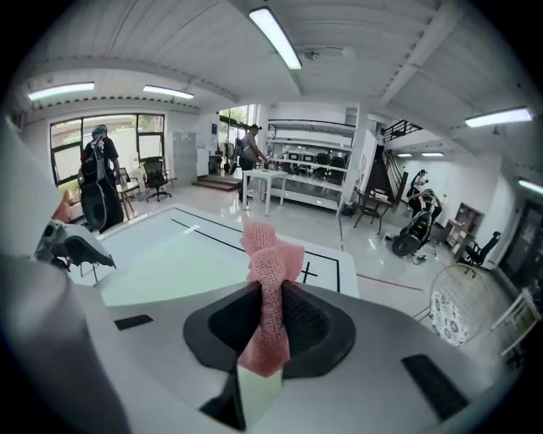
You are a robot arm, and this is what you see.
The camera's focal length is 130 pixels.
does the camera sit more than 0.7 meters from the point at (358, 263)
Yes or no?

yes

what depth is the cloth @ (272, 253) at
In m, please. Round it.

As far as I can tell, the cloth @ (272, 253) is 0.1 meters from the camera.

how far is it the cloth @ (272, 253) to the point at (321, 163)
In m, please. Round it.

Straight-line distance, the cloth @ (272, 253) to the point at (321, 163): 2.9 meters.

The point at (189, 166) — depth? In m, please. Round it.

The estimated depth of the point at (189, 166) from the camera is 3.7 meters.

The point at (321, 163) — depth? In m, please. Round it.

In this image, the depth of the point at (321, 163) is roughly 2.5 meters.

How far from the camera would you say the point at (174, 234) is? In m, please. Round it.

In this image, the depth of the point at (174, 234) is roughly 0.4 meters.

Depth of the point at (175, 151) from the viewer? In m, please. Round it.

The camera depth at the point at (175, 151) is 3.1 meters.

Find the depth of the point at (360, 154). In m, please. Round it.

In this image, the depth of the point at (360, 154) is roughly 2.4 meters.

